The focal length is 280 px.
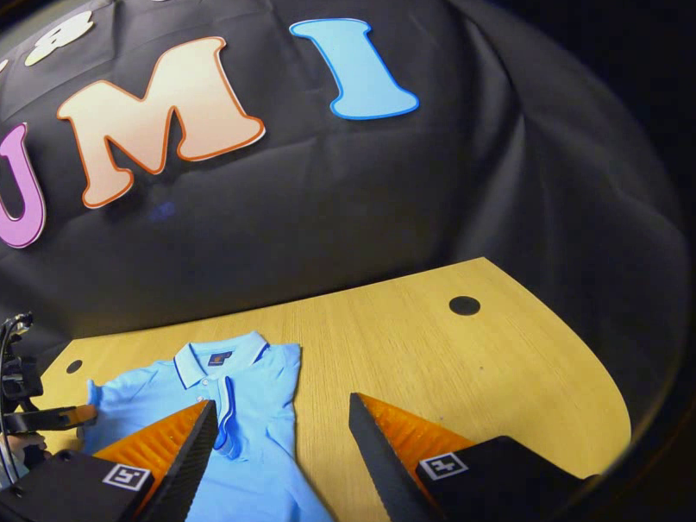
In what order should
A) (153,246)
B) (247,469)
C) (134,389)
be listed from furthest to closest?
(153,246) > (134,389) > (247,469)

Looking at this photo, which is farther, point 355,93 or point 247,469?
point 355,93

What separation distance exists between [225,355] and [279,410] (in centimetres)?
17.1

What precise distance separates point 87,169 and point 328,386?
0.575 meters

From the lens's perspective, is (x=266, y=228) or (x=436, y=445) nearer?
(x=436, y=445)

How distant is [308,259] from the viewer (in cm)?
50.7

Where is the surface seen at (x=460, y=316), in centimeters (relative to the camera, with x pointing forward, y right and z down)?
(43.2, 19.4, 9.8)

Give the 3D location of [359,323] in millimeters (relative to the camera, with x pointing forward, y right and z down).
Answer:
(455, 22, 117)

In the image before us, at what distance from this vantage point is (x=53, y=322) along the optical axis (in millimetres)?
366

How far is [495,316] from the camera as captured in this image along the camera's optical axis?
41.6 centimetres

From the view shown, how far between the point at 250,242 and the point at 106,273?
317 millimetres

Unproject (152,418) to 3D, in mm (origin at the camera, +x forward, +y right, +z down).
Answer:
(259, -266, 257)

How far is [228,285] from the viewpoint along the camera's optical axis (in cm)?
48.7

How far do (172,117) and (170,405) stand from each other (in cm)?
52.1

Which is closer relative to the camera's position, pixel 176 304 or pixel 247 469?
pixel 247 469

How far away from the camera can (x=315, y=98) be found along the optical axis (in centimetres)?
38.9

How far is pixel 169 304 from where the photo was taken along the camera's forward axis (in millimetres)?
472

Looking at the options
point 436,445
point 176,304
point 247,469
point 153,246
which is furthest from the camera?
point 176,304

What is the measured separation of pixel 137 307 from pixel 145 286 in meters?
0.075

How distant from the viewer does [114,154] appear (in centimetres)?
30.9

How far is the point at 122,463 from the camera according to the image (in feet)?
0.149

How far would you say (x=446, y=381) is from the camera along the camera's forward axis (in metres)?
0.317

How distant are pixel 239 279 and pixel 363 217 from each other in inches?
10.48
